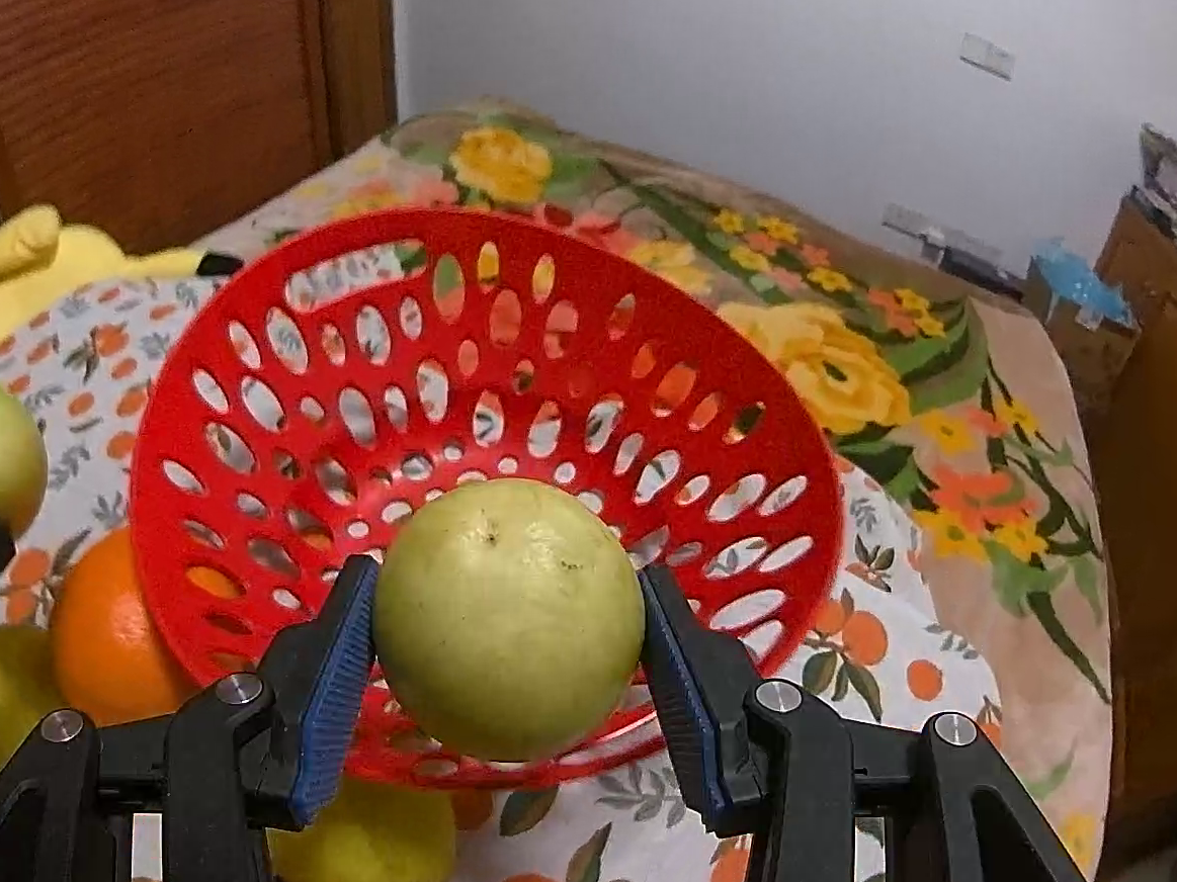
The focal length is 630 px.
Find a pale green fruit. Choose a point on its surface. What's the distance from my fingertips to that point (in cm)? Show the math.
Where the fingertips would meet: pixel (512, 582), depth ≈ 12.9 cm
Pale green fruit: pixel (509, 623), depth ≈ 8.8 cm
Ahead = object depth - fingertip depth = 8.8 - 12.9 = -4.1 cm
Right of the fingertips ≈ -0.1 cm
Down from the fingertips ≈ -0.5 cm
Total distance = sqrt(ahead^2 + right^2 + down^2) = sqrt((-4.1)^2 + (-0.1)^2 + (-0.5)^2) = 4.1 cm
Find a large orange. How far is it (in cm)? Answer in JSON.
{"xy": [115, 669], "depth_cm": 15.3}
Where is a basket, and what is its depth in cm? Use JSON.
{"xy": [397, 358], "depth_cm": 29.1}
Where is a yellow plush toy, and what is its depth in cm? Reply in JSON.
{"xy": [36, 258], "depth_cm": 59.4}
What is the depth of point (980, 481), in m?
0.632
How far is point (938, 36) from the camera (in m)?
1.208
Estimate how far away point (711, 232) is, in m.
1.046
